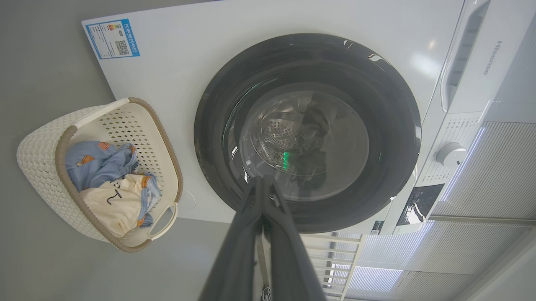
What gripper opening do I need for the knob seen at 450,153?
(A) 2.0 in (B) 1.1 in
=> A
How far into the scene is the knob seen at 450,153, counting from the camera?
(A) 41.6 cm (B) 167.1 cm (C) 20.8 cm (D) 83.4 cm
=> A
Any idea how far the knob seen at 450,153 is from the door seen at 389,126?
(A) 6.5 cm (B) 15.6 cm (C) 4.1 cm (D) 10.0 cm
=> B
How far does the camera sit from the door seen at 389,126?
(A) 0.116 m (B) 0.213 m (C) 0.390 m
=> C
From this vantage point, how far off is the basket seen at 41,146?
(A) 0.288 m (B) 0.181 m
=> A
